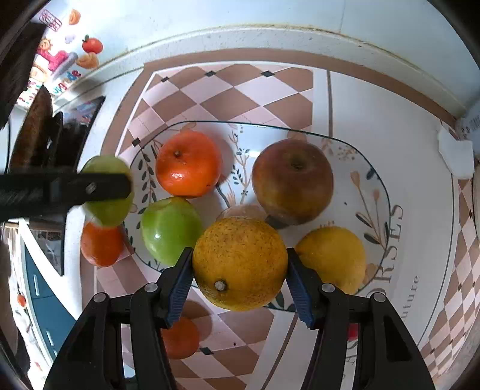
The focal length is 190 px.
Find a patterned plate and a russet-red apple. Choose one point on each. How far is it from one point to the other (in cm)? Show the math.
Patterned plate: pixel (372, 192), depth ≈ 13.8 cm
Russet-red apple: pixel (292, 181), depth ≈ 11.4 cm
Gap across the image ≈ 8.9 cm
Depth gap = 13.8 - 11.4 = 2.4 cm
Distance = √(gap across the image² + depth gap²) = √(8.9² + 2.4²) = 9.2 cm
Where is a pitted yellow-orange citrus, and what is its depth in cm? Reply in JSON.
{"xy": [239, 262], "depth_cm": 9.0}
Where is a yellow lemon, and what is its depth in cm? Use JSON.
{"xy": [333, 257], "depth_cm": 10.1}
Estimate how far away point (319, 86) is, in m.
0.185
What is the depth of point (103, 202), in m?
0.109
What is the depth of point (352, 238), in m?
0.106
